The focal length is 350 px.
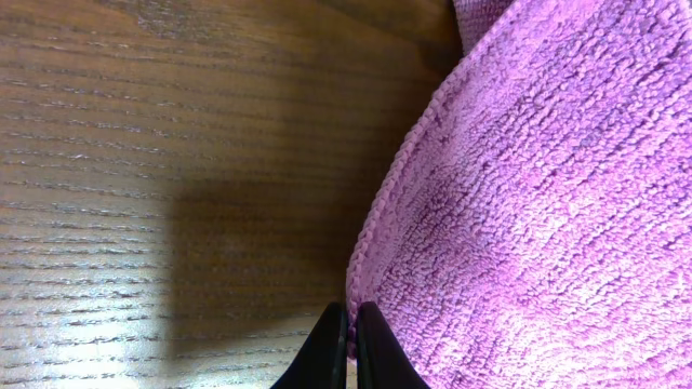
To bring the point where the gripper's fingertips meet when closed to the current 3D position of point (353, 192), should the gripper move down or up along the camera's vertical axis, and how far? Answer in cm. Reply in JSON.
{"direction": "up", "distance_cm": 3.4}

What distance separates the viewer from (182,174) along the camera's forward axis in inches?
3.75

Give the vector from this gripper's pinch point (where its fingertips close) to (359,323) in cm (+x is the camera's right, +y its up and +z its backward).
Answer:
(0.4, 0.4, 1.4)

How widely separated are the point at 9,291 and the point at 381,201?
0.314 ft

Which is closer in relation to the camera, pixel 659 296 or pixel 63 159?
pixel 63 159

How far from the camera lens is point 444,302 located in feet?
0.377

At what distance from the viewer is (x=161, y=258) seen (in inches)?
3.75

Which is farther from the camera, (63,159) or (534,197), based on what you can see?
(534,197)

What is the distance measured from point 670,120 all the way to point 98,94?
16.6 cm

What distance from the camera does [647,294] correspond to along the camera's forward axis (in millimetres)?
119

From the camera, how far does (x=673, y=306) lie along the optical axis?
4.75 inches

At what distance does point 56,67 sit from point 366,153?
0.083 m

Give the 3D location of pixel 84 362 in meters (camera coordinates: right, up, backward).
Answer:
(-0.069, -0.044, -0.091)

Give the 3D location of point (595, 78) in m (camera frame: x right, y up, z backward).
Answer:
(0.076, 0.036, -0.107)

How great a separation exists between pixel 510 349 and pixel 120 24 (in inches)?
5.97

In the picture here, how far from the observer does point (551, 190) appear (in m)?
0.112

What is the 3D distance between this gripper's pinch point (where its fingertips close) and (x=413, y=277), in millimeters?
29

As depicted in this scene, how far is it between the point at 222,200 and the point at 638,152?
0.425ft

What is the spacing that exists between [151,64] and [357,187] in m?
0.066

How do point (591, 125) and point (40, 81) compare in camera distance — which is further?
point (591, 125)

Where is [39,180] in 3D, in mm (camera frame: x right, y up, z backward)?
(-76, 4, -86)

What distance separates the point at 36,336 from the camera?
0.088m

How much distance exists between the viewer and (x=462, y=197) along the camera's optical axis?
111mm

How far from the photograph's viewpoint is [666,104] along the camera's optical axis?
0.108m

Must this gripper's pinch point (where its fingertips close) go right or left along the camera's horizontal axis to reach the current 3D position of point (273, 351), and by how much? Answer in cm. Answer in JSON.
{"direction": "left", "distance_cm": 2.2}
